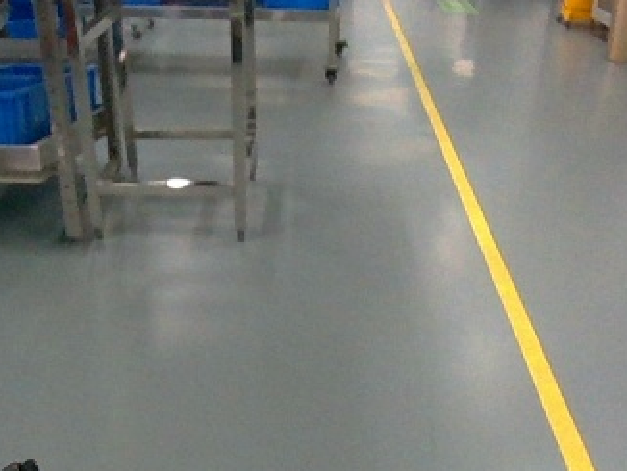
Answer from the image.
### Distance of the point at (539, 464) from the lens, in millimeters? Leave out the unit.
1582

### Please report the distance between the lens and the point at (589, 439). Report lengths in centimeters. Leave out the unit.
166.3

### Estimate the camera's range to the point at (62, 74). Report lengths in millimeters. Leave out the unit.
2267

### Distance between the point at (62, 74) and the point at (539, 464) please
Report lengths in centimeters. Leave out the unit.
167.1

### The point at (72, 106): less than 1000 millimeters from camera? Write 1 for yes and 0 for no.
0

